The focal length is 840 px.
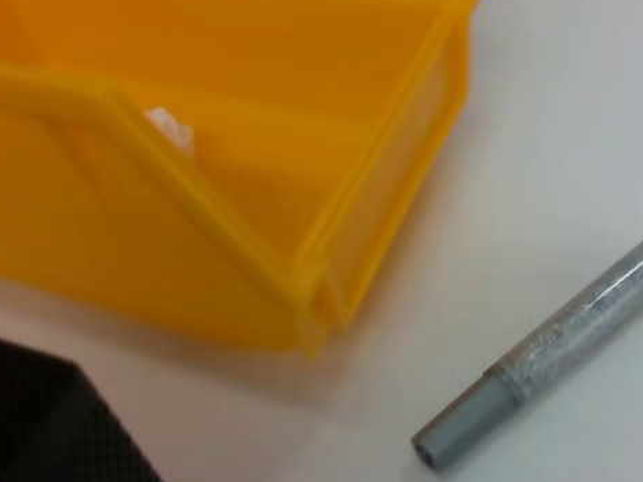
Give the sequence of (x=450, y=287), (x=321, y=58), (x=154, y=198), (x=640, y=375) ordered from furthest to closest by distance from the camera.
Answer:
1. (x=321, y=58)
2. (x=450, y=287)
3. (x=640, y=375)
4. (x=154, y=198)

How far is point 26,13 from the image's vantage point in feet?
1.191

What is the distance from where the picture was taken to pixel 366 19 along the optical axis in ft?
0.952

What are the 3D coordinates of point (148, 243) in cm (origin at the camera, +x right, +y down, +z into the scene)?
(-4.7, 0.1, 22.6)

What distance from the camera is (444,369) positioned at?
255 millimetres

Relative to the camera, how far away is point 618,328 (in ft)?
0.826

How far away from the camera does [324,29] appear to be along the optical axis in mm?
301

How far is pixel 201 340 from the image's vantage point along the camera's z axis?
279 millimetres

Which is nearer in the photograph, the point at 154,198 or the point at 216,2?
the point at 154,198

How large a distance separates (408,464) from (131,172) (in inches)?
4.42

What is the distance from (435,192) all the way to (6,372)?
0.184m

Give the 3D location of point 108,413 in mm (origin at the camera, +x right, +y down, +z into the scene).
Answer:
(-38, 31, 151)

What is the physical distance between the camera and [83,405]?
0.144m

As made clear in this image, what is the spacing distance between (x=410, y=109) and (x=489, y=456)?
104 millimetres

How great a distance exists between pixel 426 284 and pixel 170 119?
0.392ft

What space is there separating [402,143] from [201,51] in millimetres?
119

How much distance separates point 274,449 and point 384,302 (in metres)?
0.061

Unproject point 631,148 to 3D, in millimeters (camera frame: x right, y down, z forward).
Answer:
(110, -33, 300)

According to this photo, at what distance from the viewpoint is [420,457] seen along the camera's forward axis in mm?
234

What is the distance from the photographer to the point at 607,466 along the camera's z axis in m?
0.225

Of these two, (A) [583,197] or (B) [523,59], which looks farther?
(B) [523,59]

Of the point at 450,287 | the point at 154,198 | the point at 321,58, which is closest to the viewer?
the point at 154,198

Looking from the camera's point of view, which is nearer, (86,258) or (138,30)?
(86,258)
